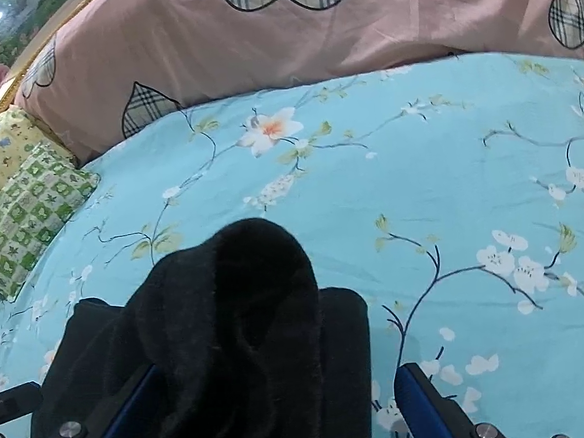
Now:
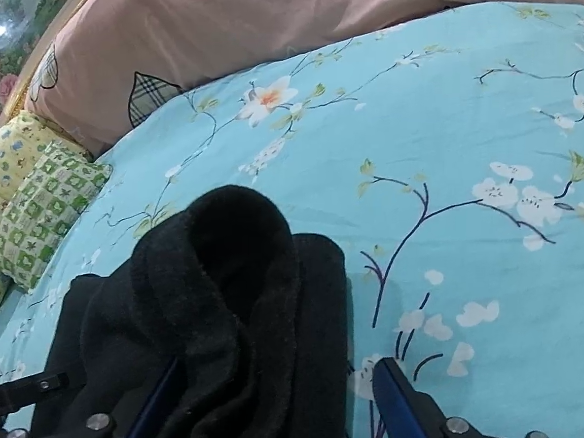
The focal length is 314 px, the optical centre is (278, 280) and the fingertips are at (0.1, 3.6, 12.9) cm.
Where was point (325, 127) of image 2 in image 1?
[336, 171]
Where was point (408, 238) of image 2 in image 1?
[424, 297]
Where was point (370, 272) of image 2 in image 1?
[392, 325]
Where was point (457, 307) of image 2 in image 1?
[465, 359]
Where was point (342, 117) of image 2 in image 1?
[352, 163]
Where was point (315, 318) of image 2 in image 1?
[342, 359]
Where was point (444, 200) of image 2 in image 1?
[453, 264]
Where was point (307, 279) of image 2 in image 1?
[333, 322]
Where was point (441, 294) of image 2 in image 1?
[453, 348]
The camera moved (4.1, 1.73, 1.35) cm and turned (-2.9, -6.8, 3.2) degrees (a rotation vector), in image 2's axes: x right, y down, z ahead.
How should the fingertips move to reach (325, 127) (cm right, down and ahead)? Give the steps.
In image 1: (336, 171)
Lens distortion: noticeable, but triangulation still works here
Without the rotation = (336, 171) rotated by (2.9, 6.8, -3.2) degrees = (370, 145)
Parallax in x = 370 − 325 = 45 px
Pixels from centre = 370 − 278 = 92 px
Depth = (focal length × move right − pixels from centre × move ahead) / parallax = (314 × 4.1 − 92 × 1.35) / 45 = (1287.4 − 124.2) / 45 = 1163.2 / 45 = 25.8 cm
Right of the camera ≈ 4.3 cm
Down from the camera ≈ -13.9 cm
Offset = (right, down, depth) − fingertips = (4.3, -13.9, 25.8) − (0.1, 3.6, 12.9) = (4.2, -17.5, 12.9) cm
Between the fingers? no
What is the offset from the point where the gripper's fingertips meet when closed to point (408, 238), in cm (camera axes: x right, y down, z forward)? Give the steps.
In image 1: (424, 297)
Lens distortion: too large to triangulate
Depth by eye ≈ 14.7 cm
Right of the camera ≈ 6.5 cm
Down from the camera ≈ -2.2 cm
Offset = (right, down, depth) − fingertips = (6.5, -2.2, 14.7) − (0.1, 3.6, 12.9) = (6.4, -5.8, 1.8) cm
Between the fingers? no
